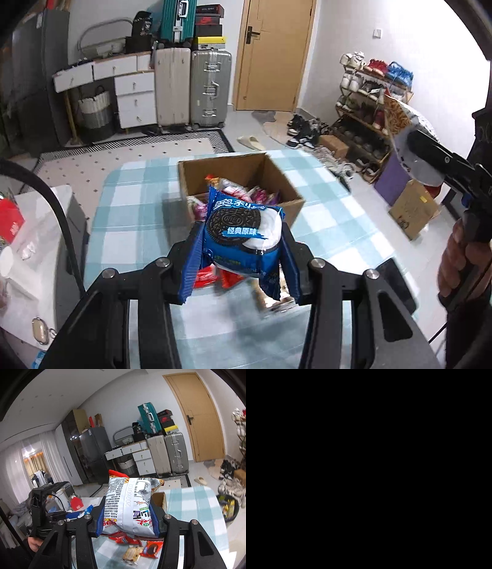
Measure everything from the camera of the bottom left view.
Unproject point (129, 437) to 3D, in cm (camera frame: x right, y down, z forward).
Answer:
(5.6, -83.3, 199.5)

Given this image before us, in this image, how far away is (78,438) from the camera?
7.100ft

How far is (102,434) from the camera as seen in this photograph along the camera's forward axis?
2.119 m

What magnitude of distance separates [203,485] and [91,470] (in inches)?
96.94

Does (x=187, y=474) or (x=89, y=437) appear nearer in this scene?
(x=187, y=474)

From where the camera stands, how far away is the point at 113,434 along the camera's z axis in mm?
2188

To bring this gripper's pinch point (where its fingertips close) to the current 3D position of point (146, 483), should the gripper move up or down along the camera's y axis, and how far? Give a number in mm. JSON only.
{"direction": "up", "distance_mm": 28}

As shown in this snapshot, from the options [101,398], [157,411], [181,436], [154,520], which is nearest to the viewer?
[154,520]

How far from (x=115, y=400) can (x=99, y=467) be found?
176.8cm

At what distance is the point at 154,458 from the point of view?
1.643m

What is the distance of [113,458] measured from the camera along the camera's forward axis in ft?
6.395

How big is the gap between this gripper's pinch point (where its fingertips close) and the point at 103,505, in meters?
0.049

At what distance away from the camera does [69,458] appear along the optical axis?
2599mm

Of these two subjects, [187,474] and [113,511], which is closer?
[113,511]

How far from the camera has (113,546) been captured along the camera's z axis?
283 mm

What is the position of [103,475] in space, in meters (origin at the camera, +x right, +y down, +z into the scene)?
(-0.559, 0.021, 2.280)

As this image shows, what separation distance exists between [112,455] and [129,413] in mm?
1085

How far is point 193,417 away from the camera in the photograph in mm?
1340

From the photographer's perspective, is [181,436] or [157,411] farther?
[157,411]

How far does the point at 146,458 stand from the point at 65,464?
9.040ft

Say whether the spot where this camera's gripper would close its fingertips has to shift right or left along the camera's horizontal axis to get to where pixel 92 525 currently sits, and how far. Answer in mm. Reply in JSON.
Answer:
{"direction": "left", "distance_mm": 29}

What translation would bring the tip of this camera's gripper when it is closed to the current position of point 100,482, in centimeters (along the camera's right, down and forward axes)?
(-68.8, 16.0, 230.2)

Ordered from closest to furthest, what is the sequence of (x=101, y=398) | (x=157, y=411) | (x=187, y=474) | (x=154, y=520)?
(x=154, y=520) → (x=187, y=474) → (x=157, y=411) → (x=101, y=398)

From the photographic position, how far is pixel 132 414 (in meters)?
1.834

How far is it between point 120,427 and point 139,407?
2.593ft

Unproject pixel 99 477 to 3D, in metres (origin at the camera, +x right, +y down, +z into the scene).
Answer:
(-0.692, 0.065, 2.366)

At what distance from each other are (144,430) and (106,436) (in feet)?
3.475
